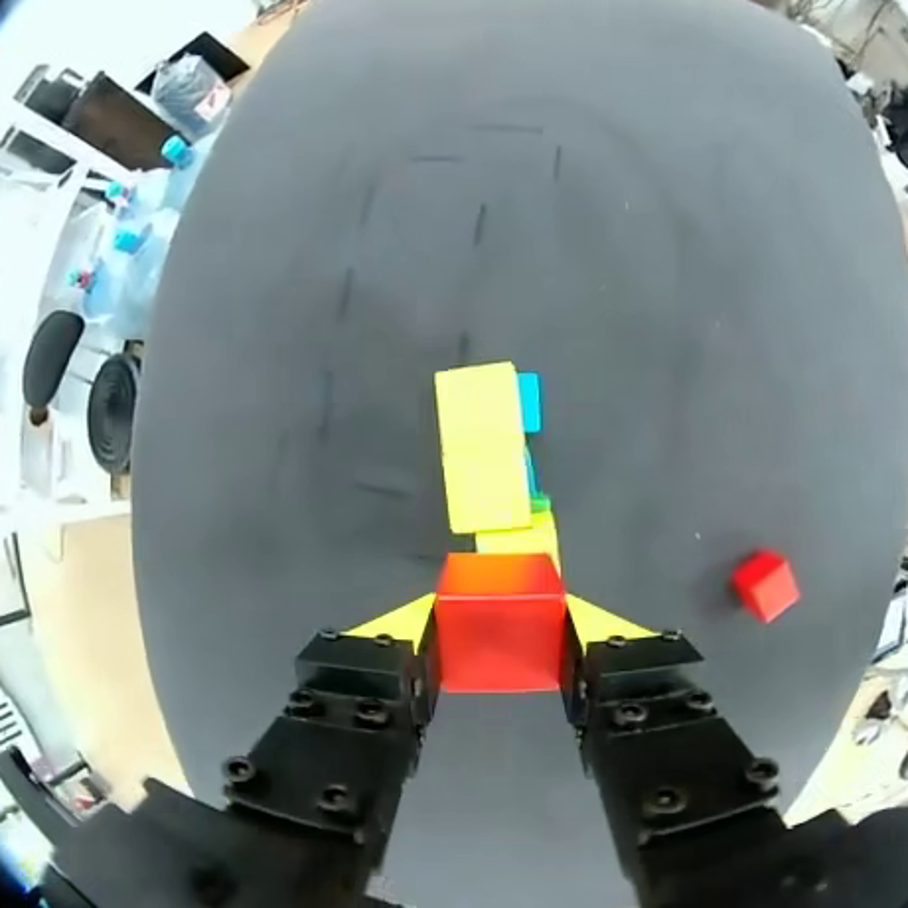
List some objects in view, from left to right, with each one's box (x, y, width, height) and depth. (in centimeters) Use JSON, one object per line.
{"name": "yellow block", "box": [345, 592, 91, 59], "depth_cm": 9.2}
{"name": "yellow block", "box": [434, 361, 89, 95], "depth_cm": 15.3}
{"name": "yellow block", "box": [442, 444, 89, 91], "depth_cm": 15.3}
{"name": "yellow block", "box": [476, 511, 85, 59], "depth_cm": 15.2}
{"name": "blue block", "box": [517, 373, 26, 61], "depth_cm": 21.0}
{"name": "yellow block", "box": [567, 594, 88, 55], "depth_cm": 9.1}

